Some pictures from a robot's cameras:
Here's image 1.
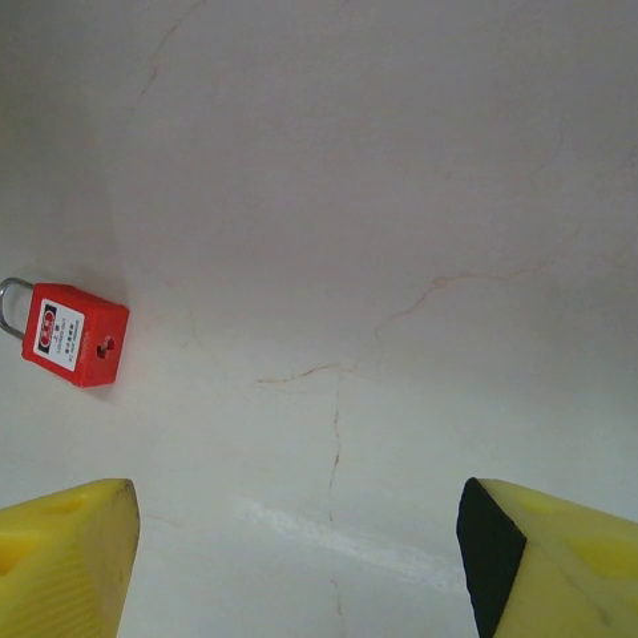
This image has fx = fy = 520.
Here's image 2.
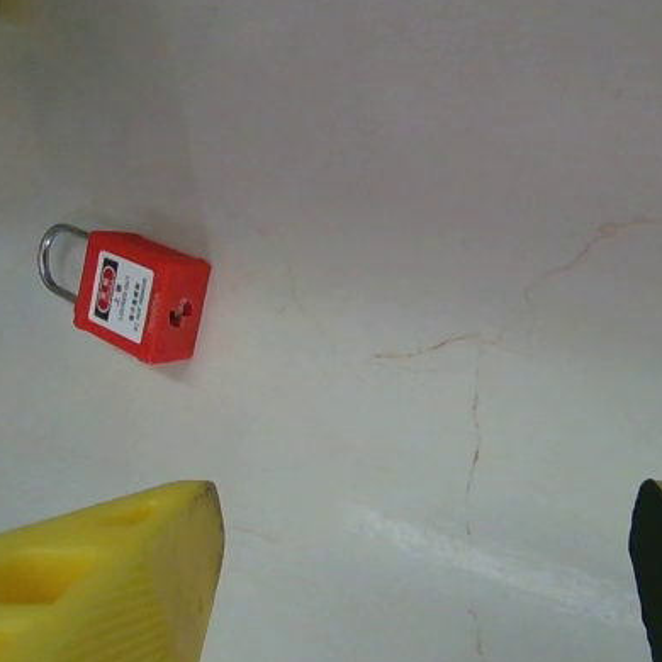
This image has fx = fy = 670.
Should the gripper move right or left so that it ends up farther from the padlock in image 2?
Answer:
right
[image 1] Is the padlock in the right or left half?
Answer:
left
